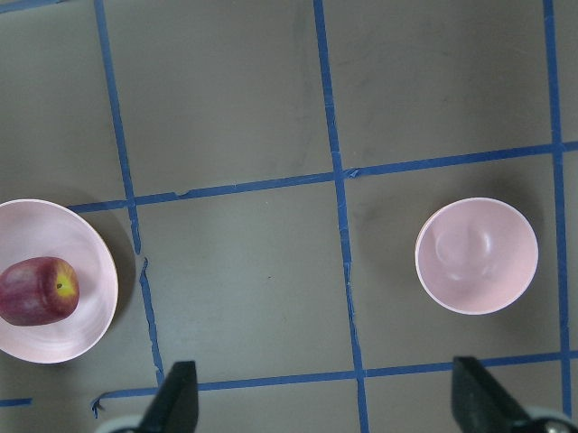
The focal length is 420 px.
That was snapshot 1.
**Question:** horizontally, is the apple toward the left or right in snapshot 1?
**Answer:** left

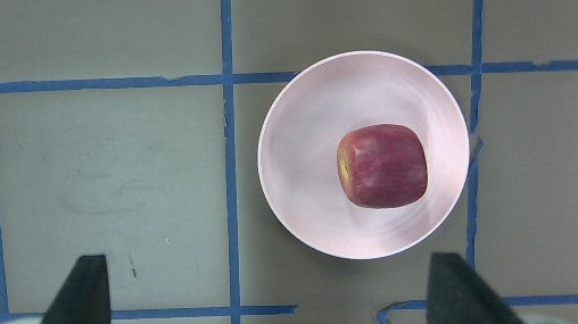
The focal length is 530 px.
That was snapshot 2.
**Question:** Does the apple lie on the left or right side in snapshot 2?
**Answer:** right

